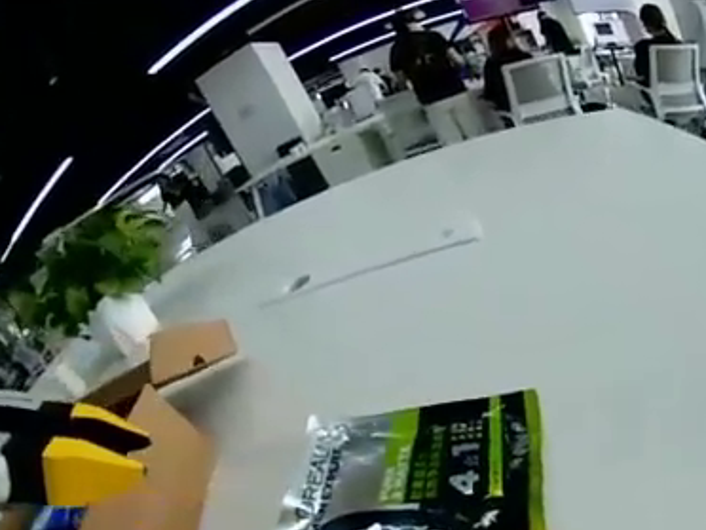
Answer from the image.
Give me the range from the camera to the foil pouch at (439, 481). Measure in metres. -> ~0.189 m.
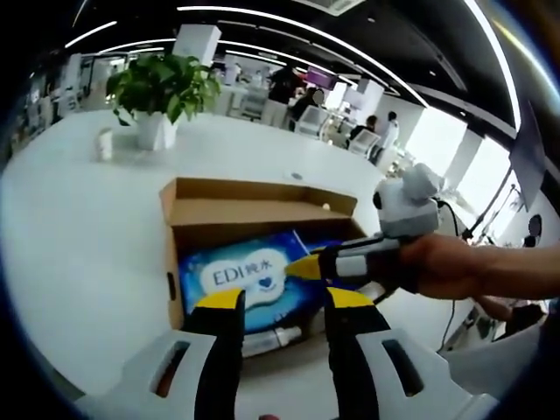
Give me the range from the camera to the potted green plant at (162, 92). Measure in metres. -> ~0.316 m.
